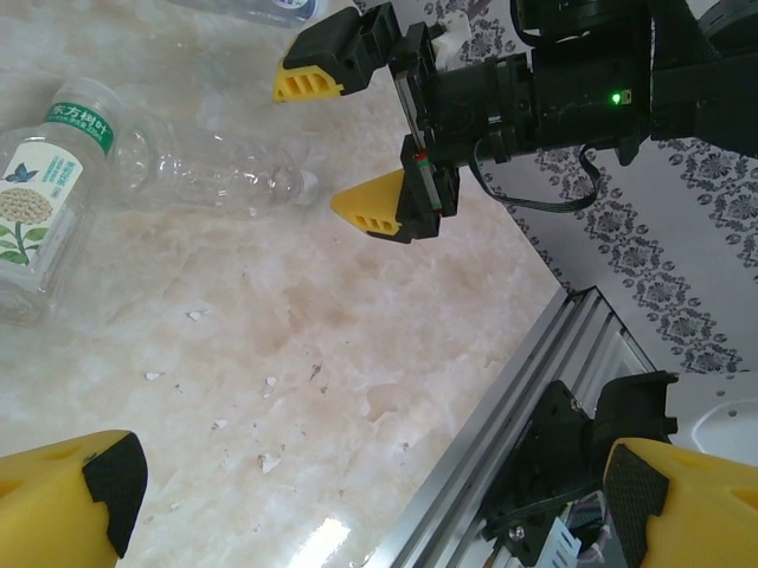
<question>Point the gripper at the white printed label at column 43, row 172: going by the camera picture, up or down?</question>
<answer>That's a move up.</answer>
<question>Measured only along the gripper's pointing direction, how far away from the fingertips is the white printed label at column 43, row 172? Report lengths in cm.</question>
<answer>Looks like 18.6 cm.</answer>
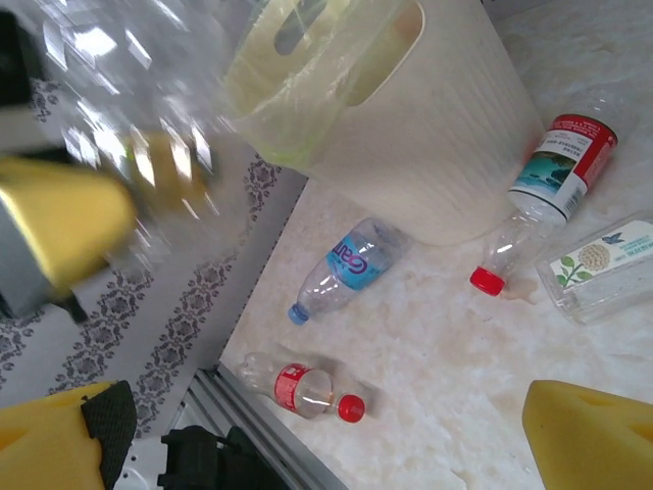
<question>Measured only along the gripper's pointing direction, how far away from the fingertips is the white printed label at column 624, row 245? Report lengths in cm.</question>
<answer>Looks like 21.0 cm.</answer>
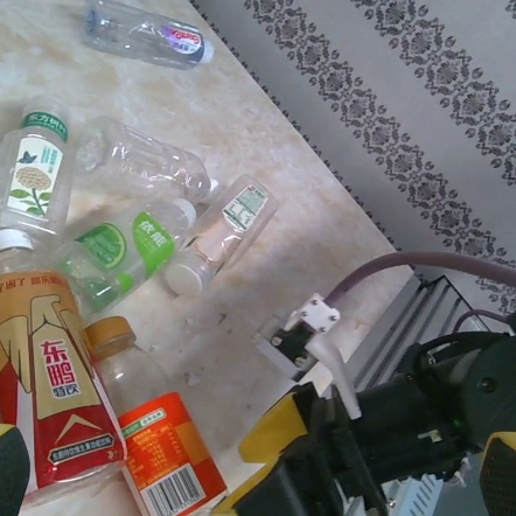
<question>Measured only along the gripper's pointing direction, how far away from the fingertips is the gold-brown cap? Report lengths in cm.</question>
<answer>Looks like 21.8 cm.</answer>
